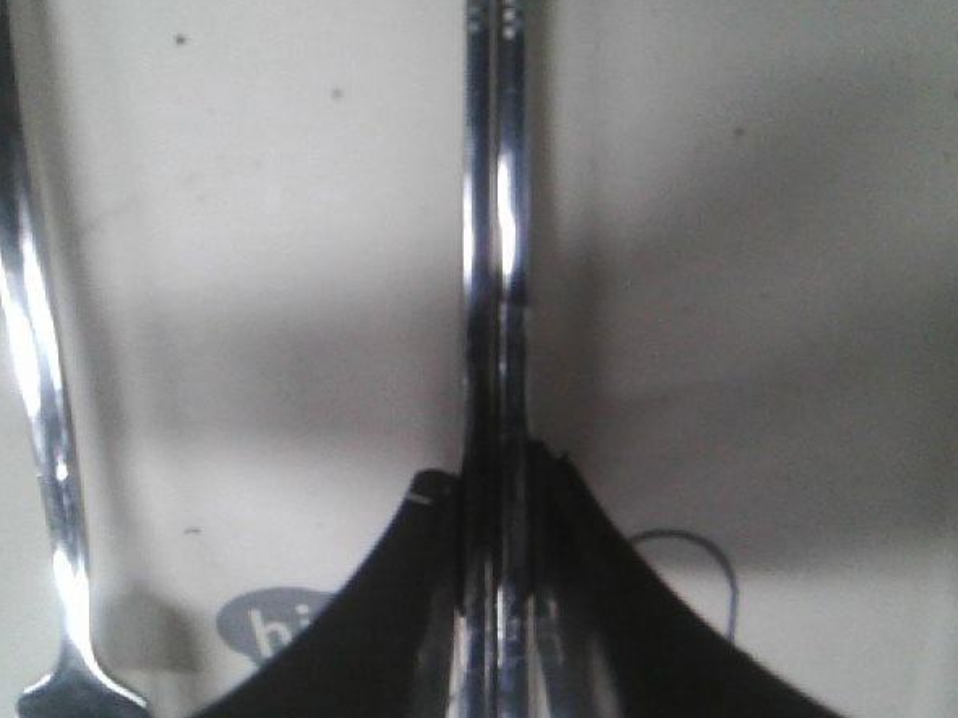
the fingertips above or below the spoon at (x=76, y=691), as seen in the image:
above
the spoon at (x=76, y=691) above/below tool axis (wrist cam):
down by 3 centimeters
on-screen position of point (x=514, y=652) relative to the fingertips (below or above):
below
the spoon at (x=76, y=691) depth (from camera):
13 centimeters
